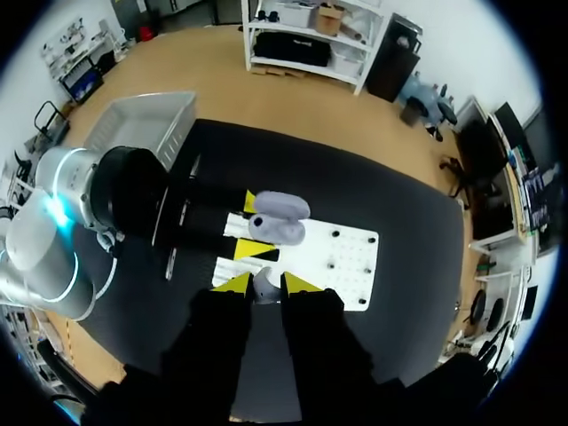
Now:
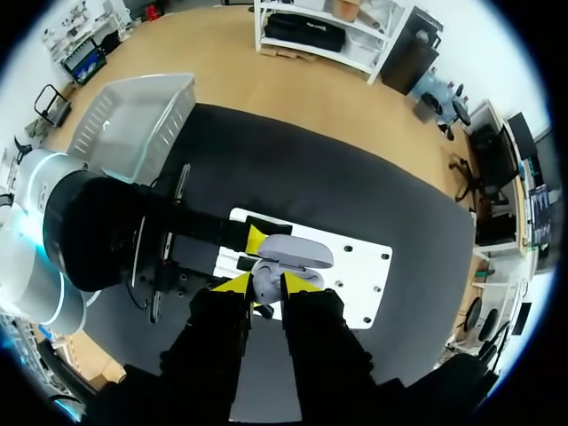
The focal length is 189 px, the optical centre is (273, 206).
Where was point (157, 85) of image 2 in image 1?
[162, 102]
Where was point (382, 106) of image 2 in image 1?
[369, 114]
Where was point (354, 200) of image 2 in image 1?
[338, 192]
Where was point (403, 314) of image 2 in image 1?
[398, 297]
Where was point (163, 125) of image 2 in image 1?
[171, 135]
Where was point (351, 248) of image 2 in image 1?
[337, 233]
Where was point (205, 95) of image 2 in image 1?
[204, 111]
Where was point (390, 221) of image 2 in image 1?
[373, 209]
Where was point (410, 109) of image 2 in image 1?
[397, 115]
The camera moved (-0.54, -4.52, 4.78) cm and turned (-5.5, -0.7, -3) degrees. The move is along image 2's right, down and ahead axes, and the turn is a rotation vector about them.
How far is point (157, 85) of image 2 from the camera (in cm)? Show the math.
In image 1: (162, 102)
Lens distortion: too large to triangulate
Depth by eye ~ 30.3 cm
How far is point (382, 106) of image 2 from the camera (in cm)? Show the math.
In image 1: (369, 114)
Lens distortion: too large to triangulate
Depth by eye ~ 130.7 cm
